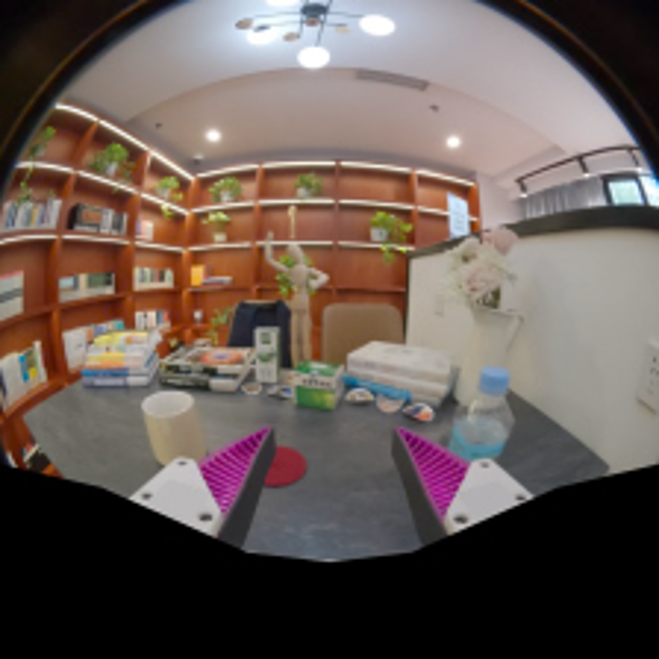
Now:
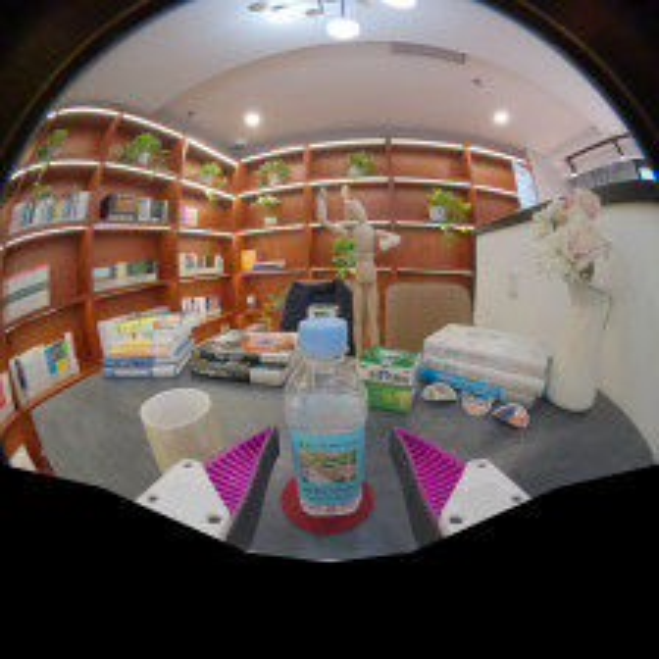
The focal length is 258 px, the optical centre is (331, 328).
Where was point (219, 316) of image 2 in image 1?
[168, 330]
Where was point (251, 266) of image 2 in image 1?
[199, 281]
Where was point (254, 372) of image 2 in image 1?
[213, 381]
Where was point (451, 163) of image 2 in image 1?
[397, 186]
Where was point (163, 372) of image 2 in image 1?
[136, 381]
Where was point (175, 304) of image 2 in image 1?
[129, 317]
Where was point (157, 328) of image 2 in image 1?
[128, 342]
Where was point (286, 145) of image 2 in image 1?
[241, 163]
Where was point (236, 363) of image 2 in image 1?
[198, 374]
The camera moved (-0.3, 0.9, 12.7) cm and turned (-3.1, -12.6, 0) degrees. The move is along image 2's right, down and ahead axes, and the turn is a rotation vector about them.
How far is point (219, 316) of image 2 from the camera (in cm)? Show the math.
In image 1: (168, 330)
Lens distortion: too large to triangulate
Depth ≈ 236.3 cm
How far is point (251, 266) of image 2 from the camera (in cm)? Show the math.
In image 1: (199, 281)
Lens distortion: too large to triangulate
Depth ≈ 251.9 cm
